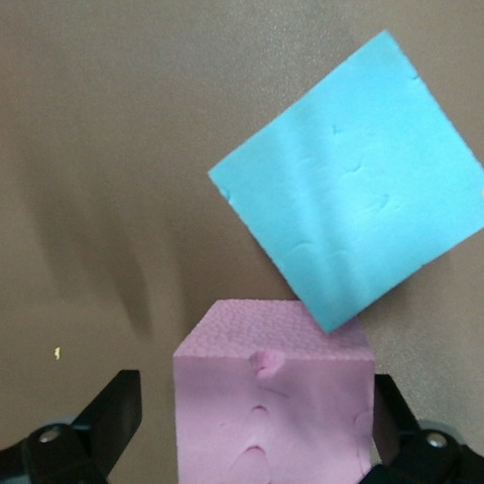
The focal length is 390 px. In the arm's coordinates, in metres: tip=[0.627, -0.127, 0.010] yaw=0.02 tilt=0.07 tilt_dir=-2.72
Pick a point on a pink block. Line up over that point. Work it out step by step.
Pink block: at (272, 402)
Spot straight below the gripper: (255, 394)
Error right in the picture: about 0.012 m
Error up in the picture: about 0.024 m, after correcting for the viewing angle (in raw pixels, the point is below the landing spot)
Picture right, in the arm's axes = (cos(yaw), sin(yaw)) = (cos(0.02), sin(0.02)) = (1.000, 0.020)
Picture up, in the arm's axes = (-sin(yaw), cos(yaw)) = (-0.020, 1.000)
Move = error right * picture right + error up * picture up = 0.012 * (1.000, 0.020) + 0.024 * (-0.020, 1.000) = (0.012, 0.024) m
New position = tip + move = (0.627, -0.127) + (0.012, 0.024) = (0.639, -0.103) m
Distance to move = sqrt(0.012^2 + 0.024^2) = 0.027 m
Already lined up (within 0.02 m)? 0.027 >= 0.02, so no
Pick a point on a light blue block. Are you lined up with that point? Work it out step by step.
Light blue block: at (359, 217)
Spot straight below the gripper: (255, 394)
Error right in the picture: about 0.037 m
Error up in the picture: about 0.076 m
Picture right, in the arm's axes = (cos(yaw), sin(yaw)) = (cos(0.02), sin(0.02)) = (1.000, 0.020)
Picture up, in the arm's axes = (-sin(yaw), cos(yaw)) = (-0.020, 1.000)
Move = error right * picture right + error up * picture up = 0.037 * (1.000, 0.020) + 0.076 * (-0.020, 1.000) = (0.035, 0.077) m
New position = tip + move = (0.627, -0.127) + (0.035, 0.077) = (0.662, -0.050) m
Distance to move = sqrt(0.035^2 + 0.077^2) = 0.085 m
Lined up (within 0.02 m)? 0.085 >= 0.02, so no
